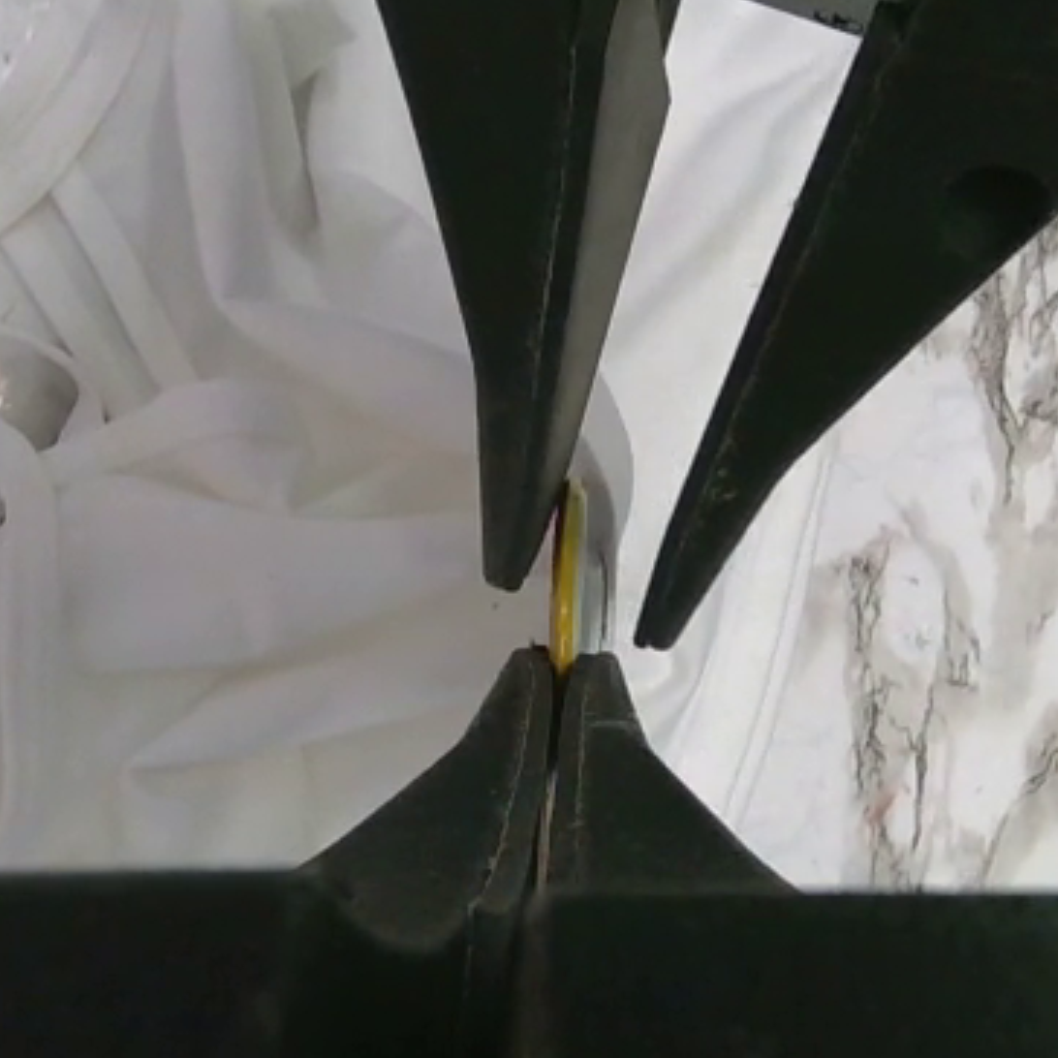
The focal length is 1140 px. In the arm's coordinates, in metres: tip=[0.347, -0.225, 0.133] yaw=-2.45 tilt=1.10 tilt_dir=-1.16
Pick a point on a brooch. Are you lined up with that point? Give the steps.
Brooch: pixel (571, 571)
Going straight down, the gripper lands at: (453, 687)
Gap right in the image ≈ -0.001 m
Gap up in the image ≈ 0.014 m
Image right, in the arm's axes = (cos(yaw), sin(yaw)) = (cos(-2.45), sin(-2.45)) = (-0.770, -0.638)
Image up, in the arm's axes = (-sin(yaw), cos(yaw)) = (0.638, -0.770)
Move = gap right × image right + gap up × image up = -0.001 × (-0.770, -0.638) + 0.014 × (0.638, -0.770) = (0.010, -0.010) m
Goal = tip + move = (0.347, -0.225) + (0.010, -0.010) = (0.357, -0.235) m
Distance to move = √(0.010² + (-0.010)²) = 0.014 m
Lined up (within 0.02 m)? 0.014 < 0.02, so yes
